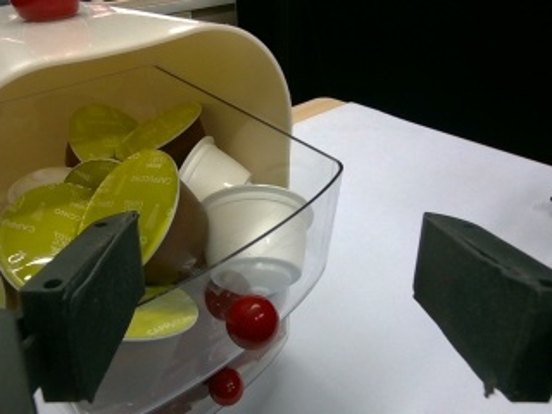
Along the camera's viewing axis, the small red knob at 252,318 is 12.0 centimetres out.
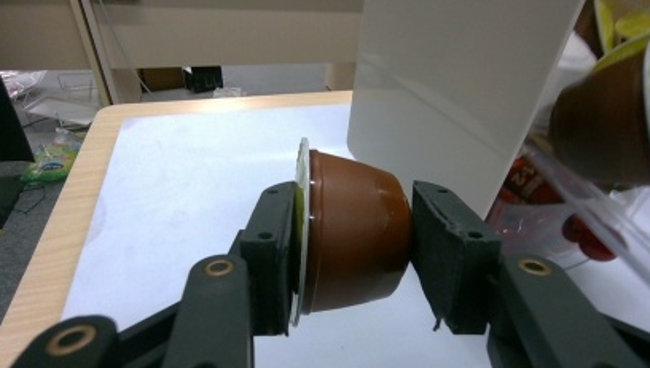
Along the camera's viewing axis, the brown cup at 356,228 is 8.6 centimetres out.
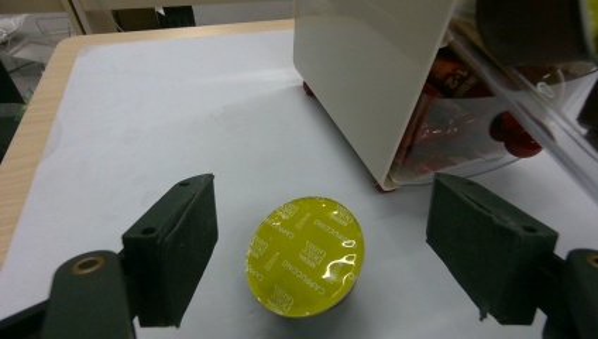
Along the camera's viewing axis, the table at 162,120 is 24.3 centimetres out.
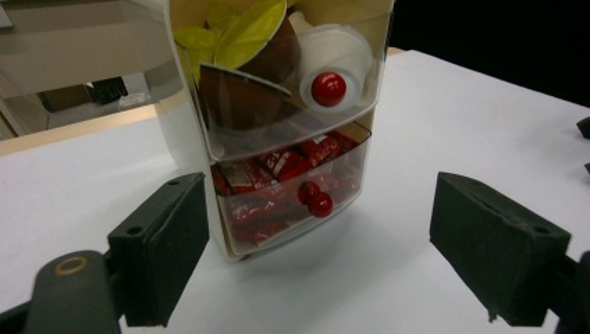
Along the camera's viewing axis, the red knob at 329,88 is 14.3 centimetres out.
